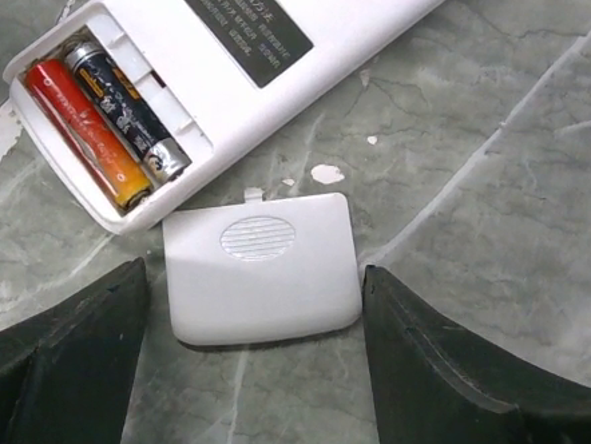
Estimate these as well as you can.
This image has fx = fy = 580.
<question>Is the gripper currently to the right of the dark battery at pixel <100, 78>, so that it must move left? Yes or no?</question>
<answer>Yes</answer>
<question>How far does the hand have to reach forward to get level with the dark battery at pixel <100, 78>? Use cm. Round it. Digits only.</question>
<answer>4</answer>
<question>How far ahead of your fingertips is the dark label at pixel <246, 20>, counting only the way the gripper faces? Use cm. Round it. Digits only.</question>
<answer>4</answer>
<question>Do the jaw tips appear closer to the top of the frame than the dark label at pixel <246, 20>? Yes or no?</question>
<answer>No</answer>
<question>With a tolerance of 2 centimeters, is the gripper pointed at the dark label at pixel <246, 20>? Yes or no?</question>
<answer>No</answer>
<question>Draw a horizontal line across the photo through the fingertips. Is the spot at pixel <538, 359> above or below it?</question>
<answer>Below</answer>
